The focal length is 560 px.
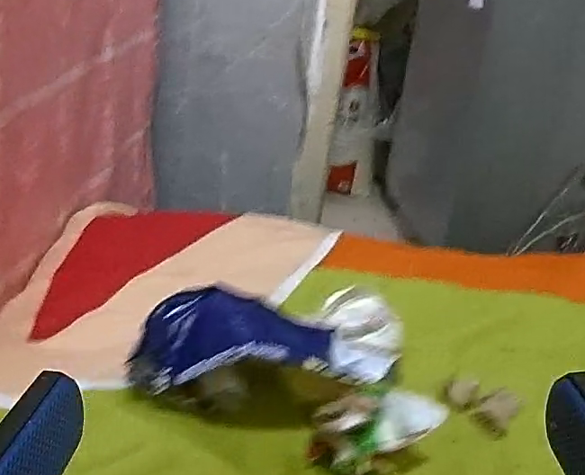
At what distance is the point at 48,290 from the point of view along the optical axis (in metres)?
0.292

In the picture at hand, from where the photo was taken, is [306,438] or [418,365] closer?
[306,438]

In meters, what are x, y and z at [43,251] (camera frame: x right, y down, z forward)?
(-0.176, 0.011, 0.363)

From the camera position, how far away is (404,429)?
0.678ft

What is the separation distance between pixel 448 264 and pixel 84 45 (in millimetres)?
317

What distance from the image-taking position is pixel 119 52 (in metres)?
0.468

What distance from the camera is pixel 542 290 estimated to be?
36.8 centimetres

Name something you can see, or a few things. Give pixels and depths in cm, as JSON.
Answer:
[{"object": "white-green wrapper", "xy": [367, 333], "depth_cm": 27.7}, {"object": "crumpled blue wrapper", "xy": [226, 337], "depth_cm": 22.1}, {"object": "green-white crumpled wrapper", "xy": [374, 432], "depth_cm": 20.2}, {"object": "grey fridge", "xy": [532, 90], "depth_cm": 109.1}]

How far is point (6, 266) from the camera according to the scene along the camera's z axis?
0.308 metres

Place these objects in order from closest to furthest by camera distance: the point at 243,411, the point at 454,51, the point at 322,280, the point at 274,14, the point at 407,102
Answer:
the point at 243,411 → the point at 322,280 → the point at 274,14 → the point at 454,51 → the point at 407,102

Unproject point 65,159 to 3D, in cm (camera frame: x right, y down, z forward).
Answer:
(-16.7, -5.6, 37.9)

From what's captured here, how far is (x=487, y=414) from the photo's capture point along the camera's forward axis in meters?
0.259

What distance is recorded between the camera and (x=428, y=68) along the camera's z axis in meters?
1.363

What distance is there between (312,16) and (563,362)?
544 mm

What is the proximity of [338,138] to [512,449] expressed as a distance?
1.478 metres

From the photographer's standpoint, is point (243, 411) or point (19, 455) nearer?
point (19, 455)

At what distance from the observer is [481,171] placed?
1176 mm

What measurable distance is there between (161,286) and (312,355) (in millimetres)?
111
